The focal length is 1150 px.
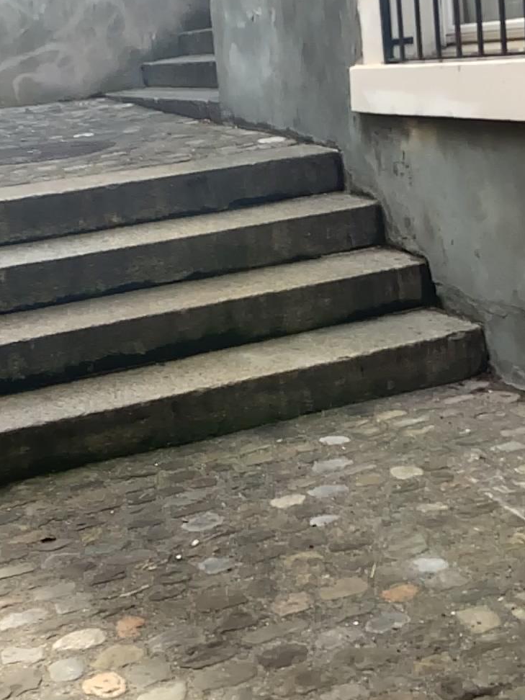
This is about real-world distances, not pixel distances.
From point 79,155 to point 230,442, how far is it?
5.68ft

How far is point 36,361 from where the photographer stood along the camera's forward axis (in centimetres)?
331

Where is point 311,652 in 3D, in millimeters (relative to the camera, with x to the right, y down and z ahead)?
(87, 533, 2058)

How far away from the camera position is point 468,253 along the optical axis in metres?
3.46

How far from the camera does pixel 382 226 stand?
3.95m

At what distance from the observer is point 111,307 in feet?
11.5

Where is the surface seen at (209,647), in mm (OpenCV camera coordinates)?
(-97, 538, 2112)

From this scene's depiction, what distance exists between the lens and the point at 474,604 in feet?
7.09

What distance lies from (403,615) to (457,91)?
61.3 inches

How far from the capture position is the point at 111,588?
2.38 meters

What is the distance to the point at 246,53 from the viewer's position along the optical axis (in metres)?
4.80

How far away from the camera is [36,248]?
3653 millimetres

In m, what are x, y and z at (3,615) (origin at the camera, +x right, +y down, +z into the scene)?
(-0.51, 0.52, 2.30)

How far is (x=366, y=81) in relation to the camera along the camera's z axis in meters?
3.56

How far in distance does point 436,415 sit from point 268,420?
465 mm
